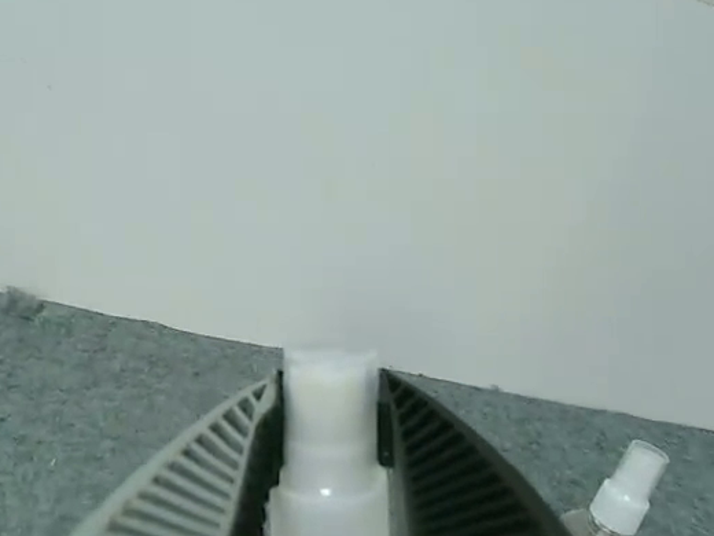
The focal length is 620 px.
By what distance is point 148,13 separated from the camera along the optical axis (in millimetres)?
414

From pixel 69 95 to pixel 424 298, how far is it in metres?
0.295

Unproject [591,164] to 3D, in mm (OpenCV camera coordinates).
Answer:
(172, -76, 459)

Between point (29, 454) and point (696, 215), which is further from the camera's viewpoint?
point (696, 215)

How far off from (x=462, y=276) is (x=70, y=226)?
29.9 centimetres

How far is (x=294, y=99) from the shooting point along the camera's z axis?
1.420 feet

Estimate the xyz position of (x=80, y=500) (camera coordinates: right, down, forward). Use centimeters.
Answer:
(-14.9, 12.5, 33.1)

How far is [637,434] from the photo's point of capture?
1.678 ft

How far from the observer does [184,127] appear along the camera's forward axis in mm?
438

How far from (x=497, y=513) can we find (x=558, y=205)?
413mm

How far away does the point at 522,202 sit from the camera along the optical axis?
466mm

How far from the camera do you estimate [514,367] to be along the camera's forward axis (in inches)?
20.61

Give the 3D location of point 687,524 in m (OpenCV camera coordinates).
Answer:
(0.237, 0.183, 0.434)

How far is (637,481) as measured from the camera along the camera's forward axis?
0.283 m

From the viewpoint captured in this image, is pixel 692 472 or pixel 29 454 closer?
pixel 29 454

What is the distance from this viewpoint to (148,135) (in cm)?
44.1

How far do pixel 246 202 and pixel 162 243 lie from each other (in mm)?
72

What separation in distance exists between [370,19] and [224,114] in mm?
117

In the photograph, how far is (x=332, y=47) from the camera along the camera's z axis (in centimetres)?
42.4

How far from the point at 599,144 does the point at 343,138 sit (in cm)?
18.6

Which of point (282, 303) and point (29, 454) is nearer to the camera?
point (29, 454)
